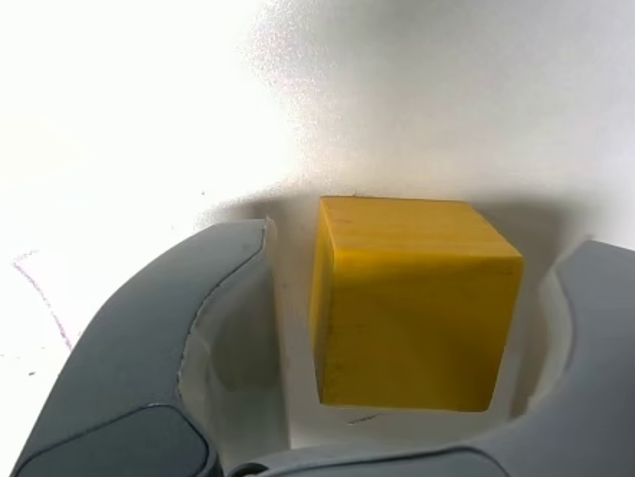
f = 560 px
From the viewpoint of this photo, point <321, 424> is 17.4 cm away.
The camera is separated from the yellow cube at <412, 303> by 11.5 cm.
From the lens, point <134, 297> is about 9.2 cm away.
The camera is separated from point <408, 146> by 14.6 cm.
